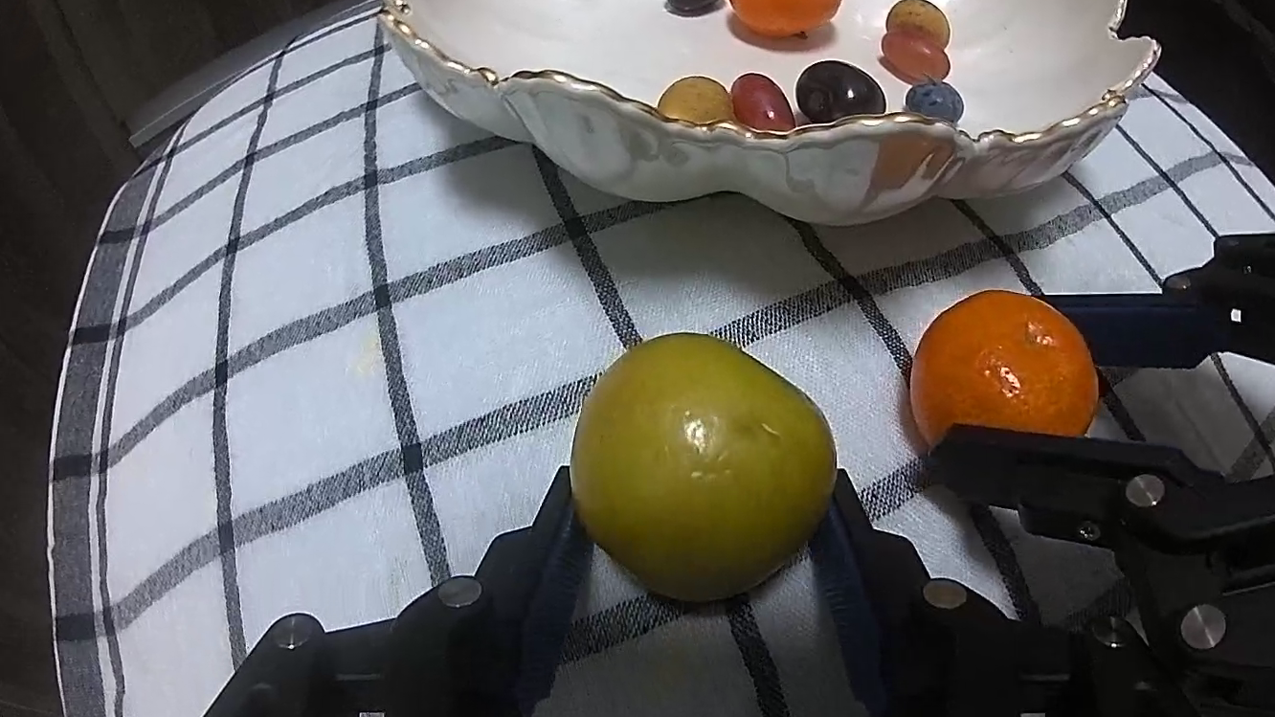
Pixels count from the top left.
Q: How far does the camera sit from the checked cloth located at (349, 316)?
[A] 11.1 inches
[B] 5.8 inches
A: [B] 5.8 inches
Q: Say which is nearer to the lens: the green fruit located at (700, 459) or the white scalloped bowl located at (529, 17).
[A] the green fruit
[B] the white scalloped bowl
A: [A] the green fruit
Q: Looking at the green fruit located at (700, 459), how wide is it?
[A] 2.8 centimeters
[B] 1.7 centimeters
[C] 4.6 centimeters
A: [C] 4.6 centimeters
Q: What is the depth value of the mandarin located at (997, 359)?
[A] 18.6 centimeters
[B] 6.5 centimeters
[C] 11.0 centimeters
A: [C] 11.0 centimeters
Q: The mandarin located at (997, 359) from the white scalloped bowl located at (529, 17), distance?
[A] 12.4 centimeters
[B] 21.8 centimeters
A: [B] 21.8 centimeters
